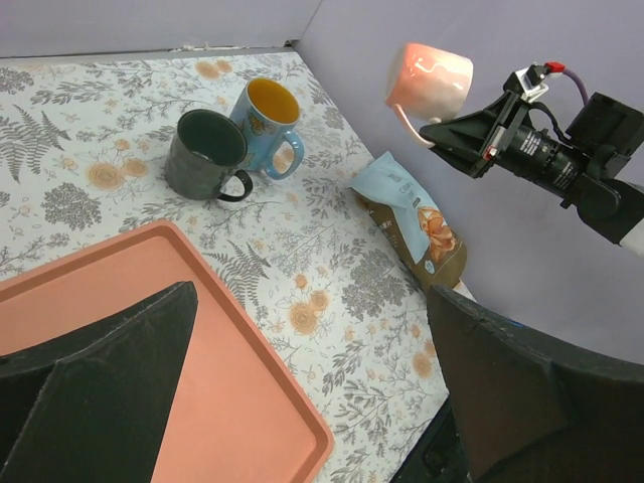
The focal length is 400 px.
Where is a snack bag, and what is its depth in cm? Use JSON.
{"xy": [414, 217], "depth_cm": 68.4}
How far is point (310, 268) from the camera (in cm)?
59.4
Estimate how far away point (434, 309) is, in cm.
14.2
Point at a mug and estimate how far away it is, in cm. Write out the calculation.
Position in the image: (432, 75)
Opposite edges: (388, 79), (460, 108)
Apparent span = √((460 − 388)² + (108 − 79)²) = 78 px
True span ≈ 9.6 cm
Depth = focal length × true span ÷ apparent span = 400 × 9.6 ÷ 78 = 49.2 cm
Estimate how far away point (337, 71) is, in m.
0.843
